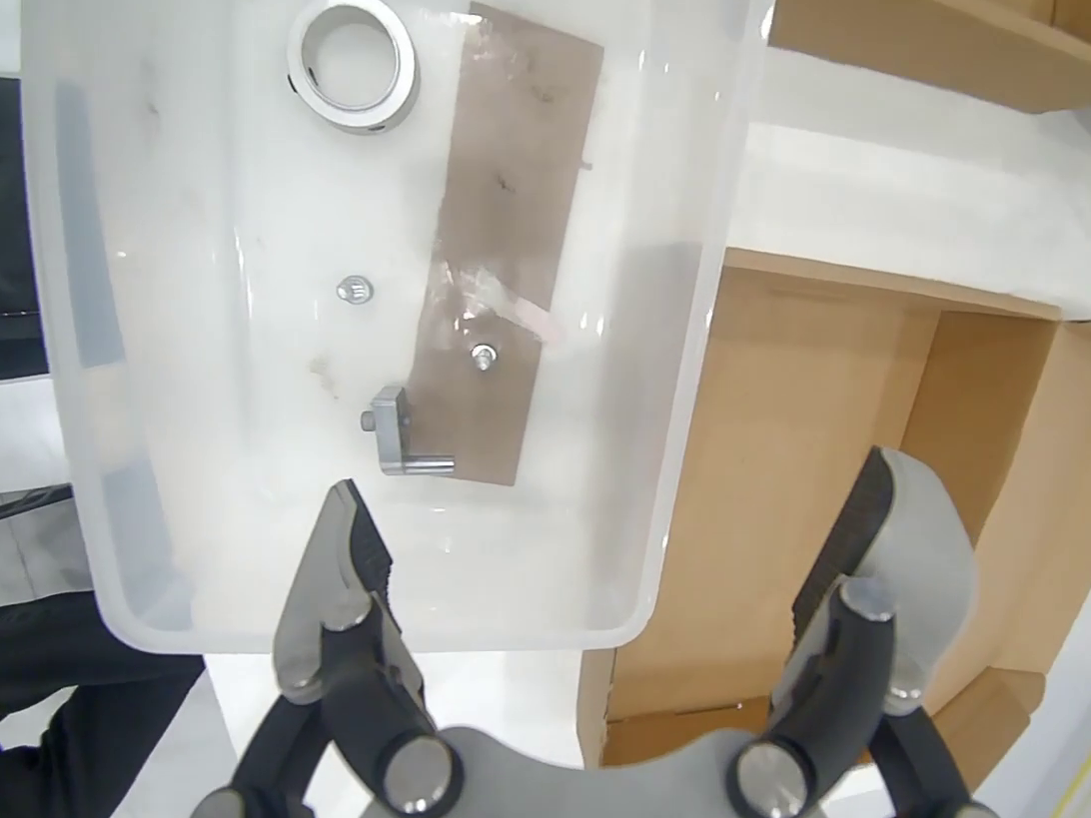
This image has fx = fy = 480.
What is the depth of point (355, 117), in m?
0.184
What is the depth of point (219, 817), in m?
0.063
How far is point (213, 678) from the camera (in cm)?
27.0
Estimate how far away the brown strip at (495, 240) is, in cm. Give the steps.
Physical size ≈ 21.0 cm
Edge pixels: (446, 475), (542, 25)
Size in pixels = √((542 − 446)² + (475 − 25)²) = 460 px
Distance = focal length × physical size / size in pixels = 480 × 21.0 / 460 = 21.9 cm
